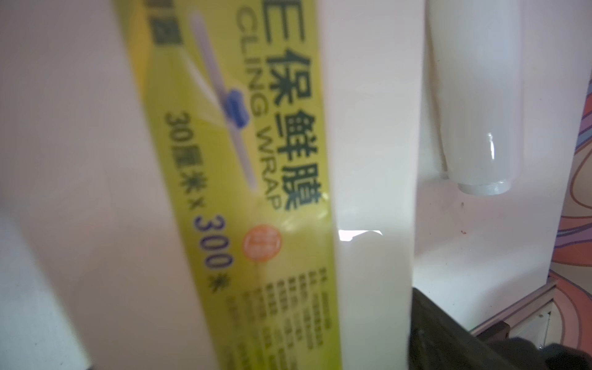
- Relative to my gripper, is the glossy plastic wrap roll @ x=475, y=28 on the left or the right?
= right
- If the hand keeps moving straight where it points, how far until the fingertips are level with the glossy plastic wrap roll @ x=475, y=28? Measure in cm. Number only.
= 11.8
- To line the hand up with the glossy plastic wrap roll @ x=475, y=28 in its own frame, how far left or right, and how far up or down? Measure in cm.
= right 13.0, then up 11.3
